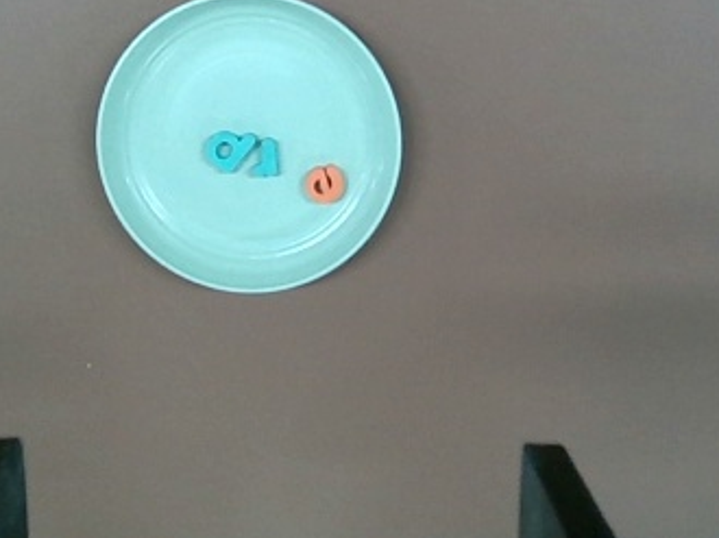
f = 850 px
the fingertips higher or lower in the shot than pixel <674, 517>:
higher
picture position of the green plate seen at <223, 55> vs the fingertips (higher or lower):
higher
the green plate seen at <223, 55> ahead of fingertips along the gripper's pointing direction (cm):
41
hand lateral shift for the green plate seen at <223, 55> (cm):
left 6
